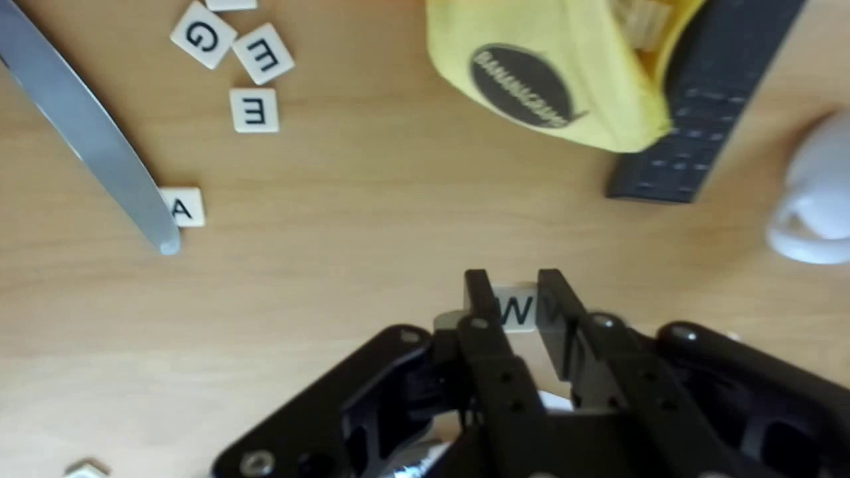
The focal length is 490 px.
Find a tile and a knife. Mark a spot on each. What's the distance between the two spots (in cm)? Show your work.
Tile: at (188, 210), depth ≈ 22.8 cm
Knife: at (91, 137), depth ≈ 20.5 cm
Difference across the image ≈ 4.1 cm
Depth difference = 22.8 - 20.5 = 2.3 cm
Distance = √(difference across the image² + depth difference²) = √(4.1² + 2.3²) = 4.7 cm
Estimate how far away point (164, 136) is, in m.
0.213
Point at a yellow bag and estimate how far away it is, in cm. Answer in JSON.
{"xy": [591, 66], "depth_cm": 18.5}
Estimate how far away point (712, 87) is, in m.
0.223
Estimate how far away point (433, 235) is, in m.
0.261
